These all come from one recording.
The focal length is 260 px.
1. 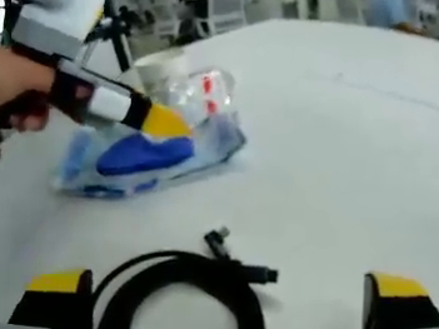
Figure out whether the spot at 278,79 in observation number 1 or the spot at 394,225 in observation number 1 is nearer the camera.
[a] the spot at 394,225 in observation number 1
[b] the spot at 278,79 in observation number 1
[a]
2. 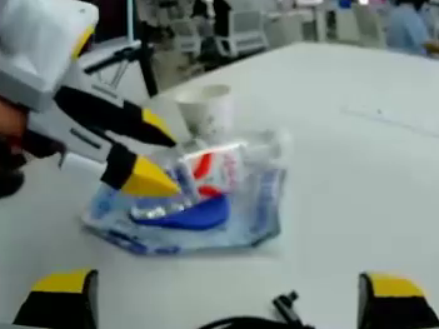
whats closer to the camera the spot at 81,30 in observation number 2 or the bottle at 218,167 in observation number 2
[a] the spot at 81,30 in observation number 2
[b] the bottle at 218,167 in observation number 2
[a]
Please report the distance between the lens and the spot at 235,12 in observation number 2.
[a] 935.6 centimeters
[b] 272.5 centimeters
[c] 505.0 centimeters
[b]
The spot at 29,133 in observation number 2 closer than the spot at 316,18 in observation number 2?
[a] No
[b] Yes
[b]
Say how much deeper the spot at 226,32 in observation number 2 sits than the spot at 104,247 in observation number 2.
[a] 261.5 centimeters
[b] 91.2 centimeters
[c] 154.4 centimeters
[a]
